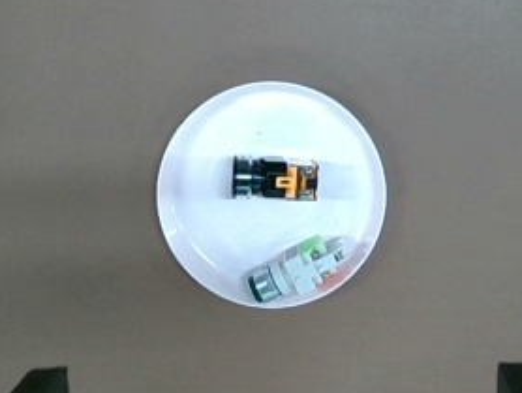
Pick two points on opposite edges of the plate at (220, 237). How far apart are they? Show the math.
True size ≈ 18.6 cm
Opposite edges: (156, 195), (385, 195)
Size in the image = 385 - 156 = 229 px
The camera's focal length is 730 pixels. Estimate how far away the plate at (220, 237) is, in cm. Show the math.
Depth = focal length · true size / size in the image = 730 · 18.6 / 229 = 59.3 cm
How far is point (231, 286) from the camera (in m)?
0.594
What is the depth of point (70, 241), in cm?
60.1
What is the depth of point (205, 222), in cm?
59.9
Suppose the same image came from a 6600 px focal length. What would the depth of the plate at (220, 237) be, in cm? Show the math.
Depth = focal length · true size / size in the image = 6600 · 18.6 / 229 = 536.1 cm
